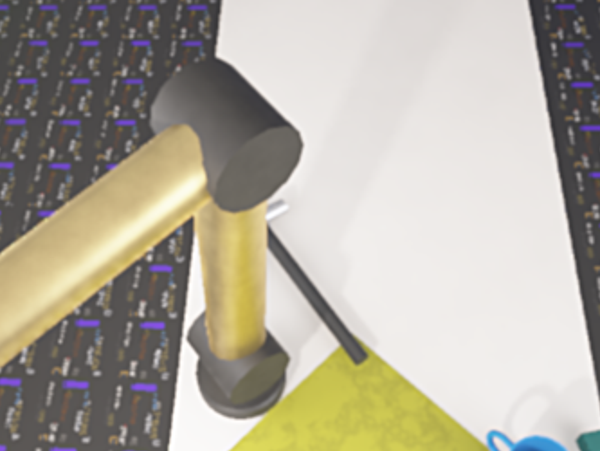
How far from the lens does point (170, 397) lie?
195.5cm

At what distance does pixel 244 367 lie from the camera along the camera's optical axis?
105.0 cm

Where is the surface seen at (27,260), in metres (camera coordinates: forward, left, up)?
(0.672, 0.228, -0.029)

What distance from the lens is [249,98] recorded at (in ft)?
2.410

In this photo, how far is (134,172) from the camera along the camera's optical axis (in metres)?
0.709

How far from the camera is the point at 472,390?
46.82 inches

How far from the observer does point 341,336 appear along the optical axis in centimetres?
120.9

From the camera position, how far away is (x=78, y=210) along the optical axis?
693 mm

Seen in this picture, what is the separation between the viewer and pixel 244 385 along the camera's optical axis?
42.08 inches

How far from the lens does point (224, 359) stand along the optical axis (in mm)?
1063
